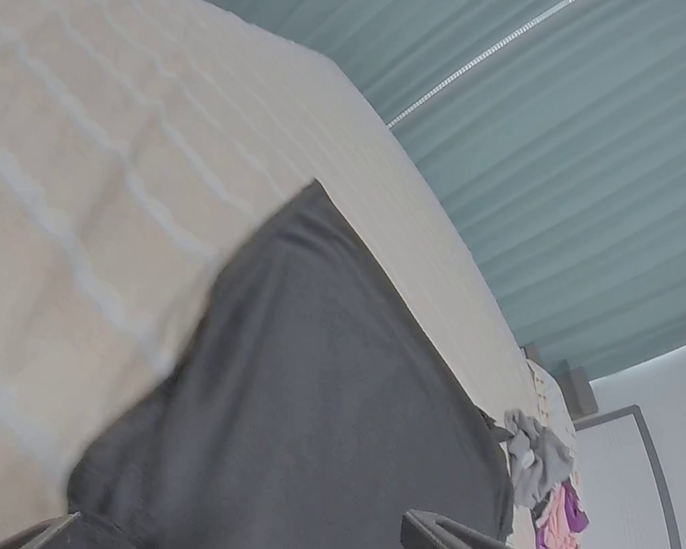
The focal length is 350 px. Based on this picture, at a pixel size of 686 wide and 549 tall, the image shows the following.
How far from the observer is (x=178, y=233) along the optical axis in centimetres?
22.2

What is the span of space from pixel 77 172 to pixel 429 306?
527mm

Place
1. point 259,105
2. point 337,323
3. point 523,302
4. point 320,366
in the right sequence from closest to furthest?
point 320,366 → point 337,323 → point 259,105 → point 523,302

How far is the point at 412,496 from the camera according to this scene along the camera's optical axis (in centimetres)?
29.8

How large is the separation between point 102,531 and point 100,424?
0.163 feet

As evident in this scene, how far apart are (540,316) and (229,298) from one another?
1.93 metres

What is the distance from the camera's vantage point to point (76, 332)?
135 millimetres

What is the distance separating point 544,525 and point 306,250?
895 millimetres

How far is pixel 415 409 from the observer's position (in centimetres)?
37.3

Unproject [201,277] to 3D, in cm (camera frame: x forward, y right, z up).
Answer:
(21.9, -9.2, 0.0)

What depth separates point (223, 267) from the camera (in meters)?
0.24

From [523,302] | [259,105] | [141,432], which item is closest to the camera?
[141,432]

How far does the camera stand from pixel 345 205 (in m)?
0.50

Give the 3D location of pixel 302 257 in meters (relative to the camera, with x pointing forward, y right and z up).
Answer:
(0.330, -0.037, 0.016)

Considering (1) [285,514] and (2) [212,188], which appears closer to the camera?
(1) [285,514]

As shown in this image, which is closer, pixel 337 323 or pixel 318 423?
pixel 318 423

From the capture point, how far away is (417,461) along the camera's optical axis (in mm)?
332

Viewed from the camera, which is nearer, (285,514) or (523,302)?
(285,514)

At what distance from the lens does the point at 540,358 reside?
6.151 ft

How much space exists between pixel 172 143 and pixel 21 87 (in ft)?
0.41

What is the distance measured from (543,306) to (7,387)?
203.8 cm

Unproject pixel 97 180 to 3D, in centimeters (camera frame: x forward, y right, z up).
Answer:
(18.6, -14.9, 6.7)

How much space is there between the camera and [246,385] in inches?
7.93
